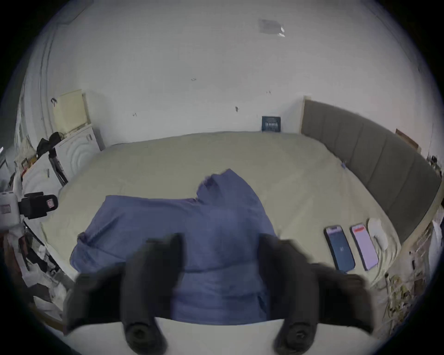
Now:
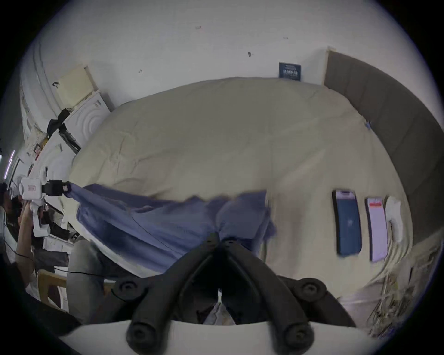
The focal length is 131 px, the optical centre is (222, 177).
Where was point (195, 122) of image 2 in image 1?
[197, 179]
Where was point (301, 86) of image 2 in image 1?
[283, 138]
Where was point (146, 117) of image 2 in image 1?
[142, 165]
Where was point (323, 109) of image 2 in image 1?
[305, 159]
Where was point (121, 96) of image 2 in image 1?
[112, 136]
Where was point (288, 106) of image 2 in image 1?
[277, 161]
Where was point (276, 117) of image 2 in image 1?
[269, 174]
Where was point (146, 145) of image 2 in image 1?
[148, 198]
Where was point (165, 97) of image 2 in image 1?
[159, 147]
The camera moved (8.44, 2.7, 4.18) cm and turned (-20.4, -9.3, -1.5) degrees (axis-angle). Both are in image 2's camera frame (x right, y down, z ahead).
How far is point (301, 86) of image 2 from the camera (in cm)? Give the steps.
Same point in image 1: (283, 138)
Lens distortion: too large to triangulate
Depth ≈ 58.0 cm
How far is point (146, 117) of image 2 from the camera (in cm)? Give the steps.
Same point in image 1: (142, 165)
Lens distortion: too large to triangulate
Depth ≈ 58.4 cm
